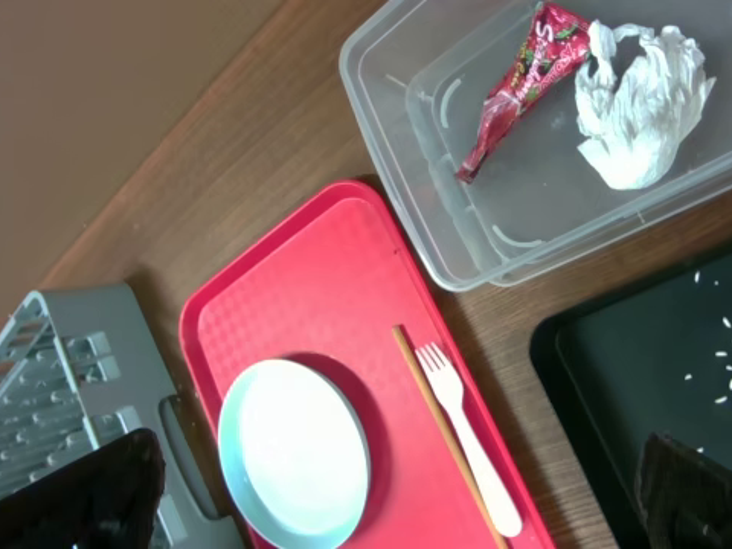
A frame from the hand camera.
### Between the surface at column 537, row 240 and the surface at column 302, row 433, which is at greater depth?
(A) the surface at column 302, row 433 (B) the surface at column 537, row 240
A

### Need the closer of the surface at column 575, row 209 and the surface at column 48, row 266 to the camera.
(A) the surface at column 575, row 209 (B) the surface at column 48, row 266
A

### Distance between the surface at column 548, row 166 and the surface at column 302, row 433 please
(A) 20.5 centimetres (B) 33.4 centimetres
B

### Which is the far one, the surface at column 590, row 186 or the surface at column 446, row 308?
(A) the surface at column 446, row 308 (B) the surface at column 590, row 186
A

